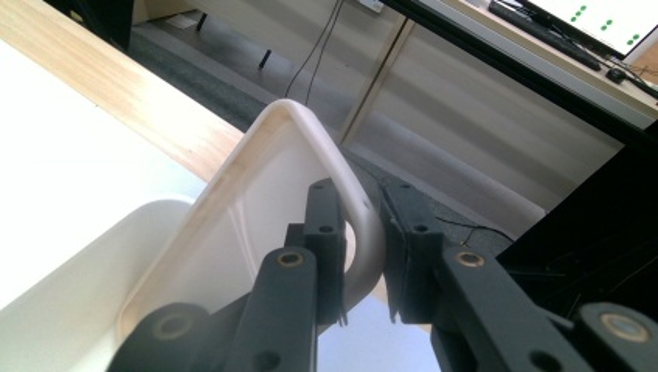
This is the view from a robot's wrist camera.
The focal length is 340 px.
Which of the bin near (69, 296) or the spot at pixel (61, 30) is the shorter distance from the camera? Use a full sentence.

Of the bin near (69, 296) and the spot at pixel (61, 30), nearest the camera position is the bin near (69, 296).

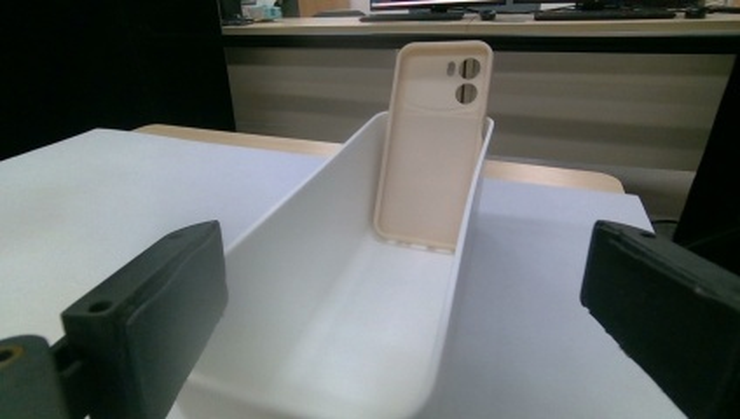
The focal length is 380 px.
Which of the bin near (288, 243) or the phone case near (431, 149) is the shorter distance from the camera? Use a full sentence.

Of the bin near (288, 243) and the phone case near (431, 149), nearest the camera position is the bin.

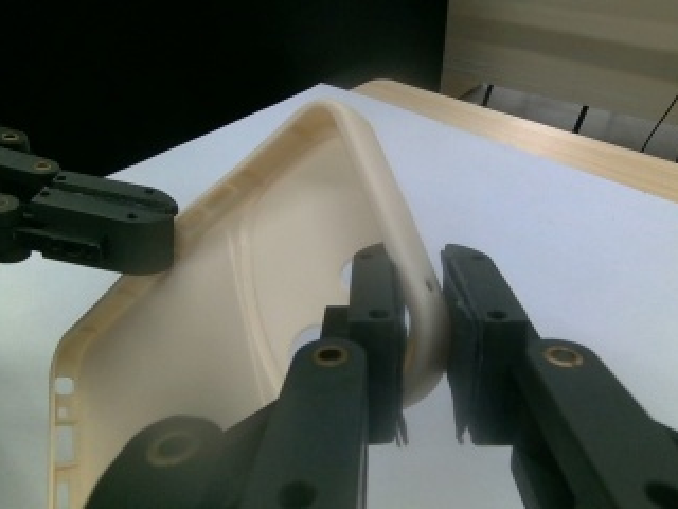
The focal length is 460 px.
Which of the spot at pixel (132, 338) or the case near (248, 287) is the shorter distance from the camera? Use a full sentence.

Of the spot at pixel (132, 338) and the case near (248, 287), nearest the camera position is the case near (248, 287).

